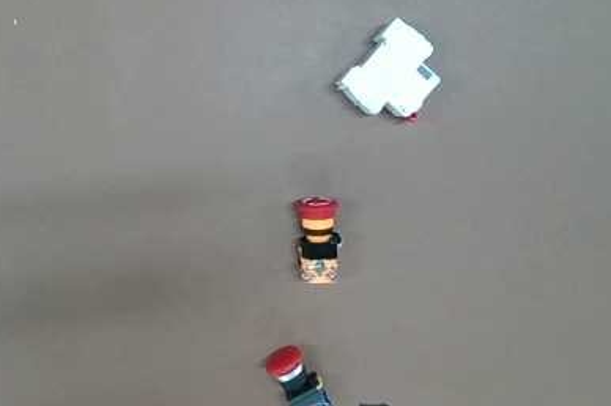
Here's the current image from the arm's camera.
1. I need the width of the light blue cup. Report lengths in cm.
I can't answer that: there isn't a light blue cup in the photo.
